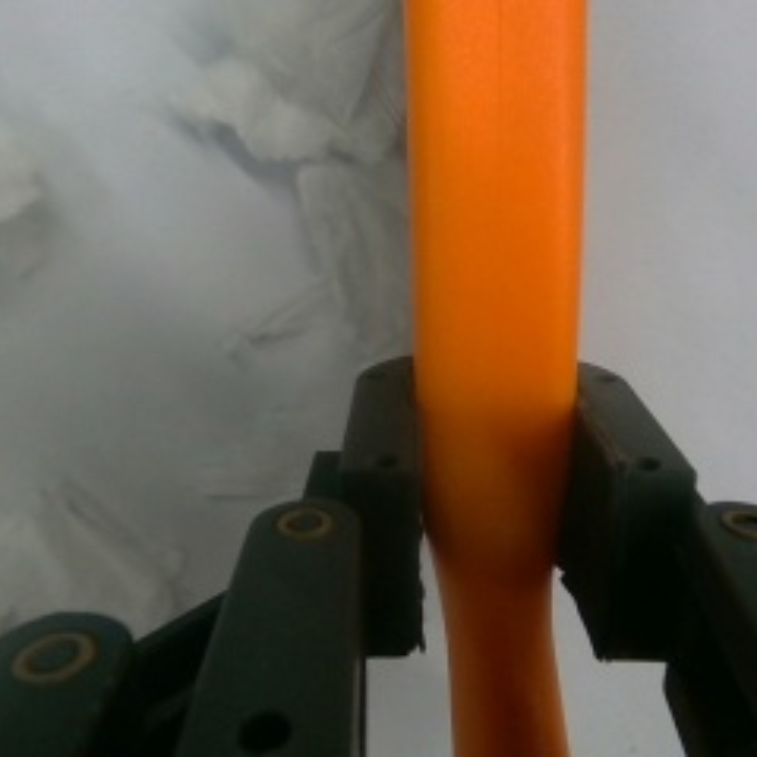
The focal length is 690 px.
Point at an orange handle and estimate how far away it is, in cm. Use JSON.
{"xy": [493, 48], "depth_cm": 7.7}
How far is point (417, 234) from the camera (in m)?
0.09
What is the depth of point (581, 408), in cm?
9.1
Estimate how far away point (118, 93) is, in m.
0.14
